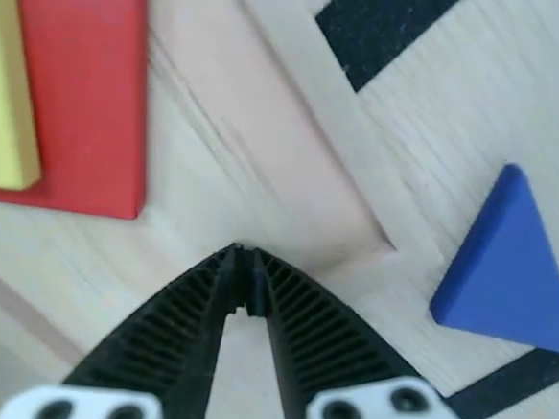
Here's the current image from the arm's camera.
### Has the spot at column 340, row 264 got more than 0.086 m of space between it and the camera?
Yes

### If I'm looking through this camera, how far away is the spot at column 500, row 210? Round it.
About 0.11 m

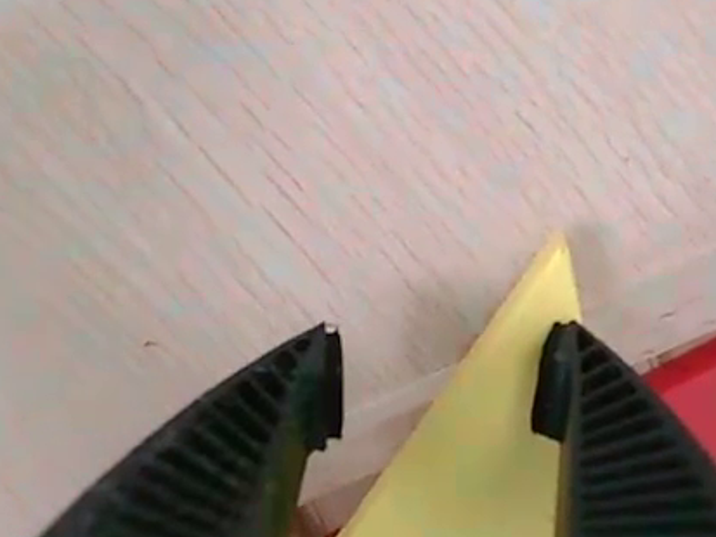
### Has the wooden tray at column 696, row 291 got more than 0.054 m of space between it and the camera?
Yes

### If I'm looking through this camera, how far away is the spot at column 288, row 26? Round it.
About 0.12 m

